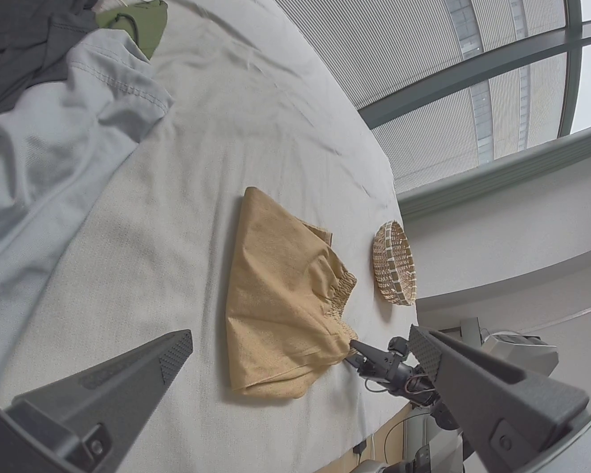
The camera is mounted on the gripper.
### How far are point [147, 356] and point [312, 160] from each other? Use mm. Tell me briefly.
It's about 508 mm.

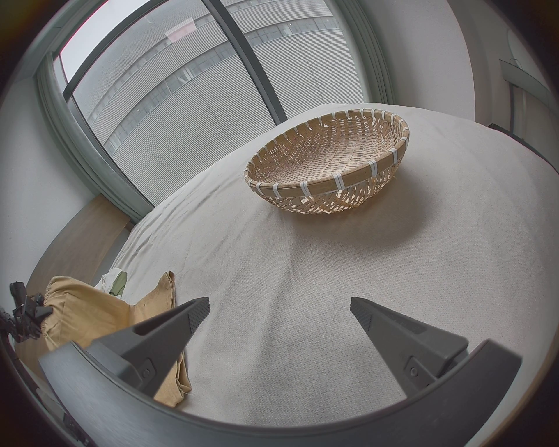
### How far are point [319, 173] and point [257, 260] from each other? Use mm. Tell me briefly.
It's about 205 mm.

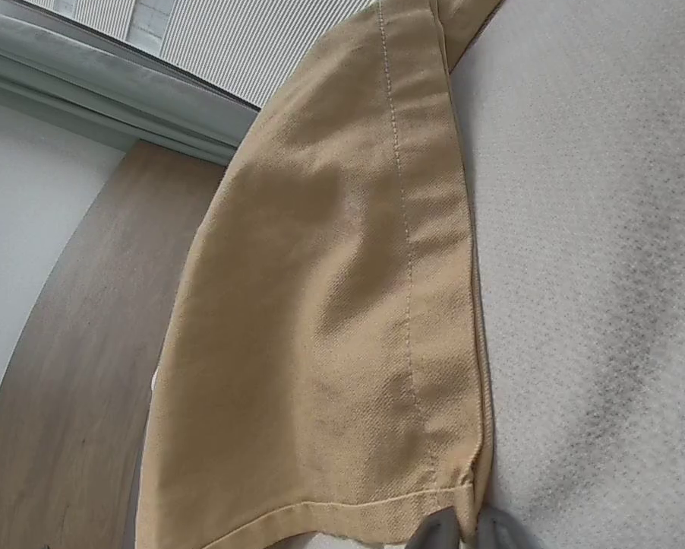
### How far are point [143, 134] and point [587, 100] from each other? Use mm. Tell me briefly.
It's about 1518 mm.

